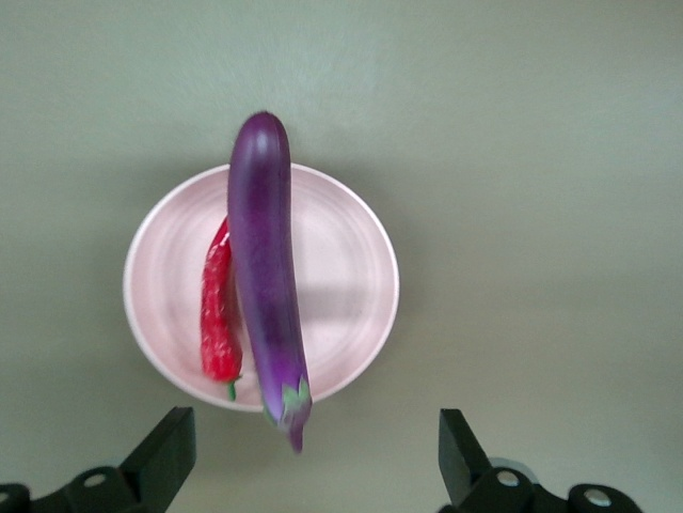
| the spot at pixel (99, 454) camera range | 361 mm |
| deeper object, the spot at pixel (59, 410) vs the spot at pixel (121, 43) | the spot at pixel (59, 410) |
| camera range to the spot at pixel (602, 94) | 334 mm |
